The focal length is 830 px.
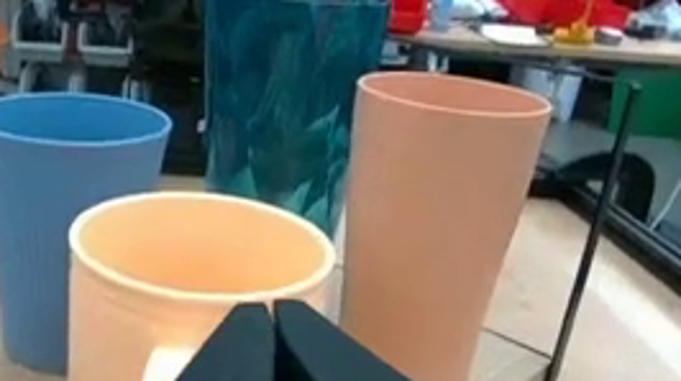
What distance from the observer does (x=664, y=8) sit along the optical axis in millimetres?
2929

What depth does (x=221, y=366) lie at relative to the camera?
0.081m

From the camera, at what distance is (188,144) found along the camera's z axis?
74.7 cm

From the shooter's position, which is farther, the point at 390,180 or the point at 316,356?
the point at 390,180

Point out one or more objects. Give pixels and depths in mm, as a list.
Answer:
- orange mug [183,318]: 231 mm

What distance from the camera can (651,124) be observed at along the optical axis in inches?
175.81

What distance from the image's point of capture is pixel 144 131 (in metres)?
0.351

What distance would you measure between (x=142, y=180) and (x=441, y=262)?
0.400ft

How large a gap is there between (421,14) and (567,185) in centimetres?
159.9

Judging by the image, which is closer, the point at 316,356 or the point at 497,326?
the point at 316,356

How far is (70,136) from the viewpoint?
0.358 metres

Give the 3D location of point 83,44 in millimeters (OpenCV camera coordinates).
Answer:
(-710, -404, 2207)

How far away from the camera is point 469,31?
8.025 feet

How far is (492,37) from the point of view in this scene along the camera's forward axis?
2417mm

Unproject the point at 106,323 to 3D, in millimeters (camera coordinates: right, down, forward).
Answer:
(-70, 40, 239)

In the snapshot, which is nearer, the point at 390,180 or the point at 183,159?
the point at 390,180

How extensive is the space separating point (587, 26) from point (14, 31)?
163.7cm
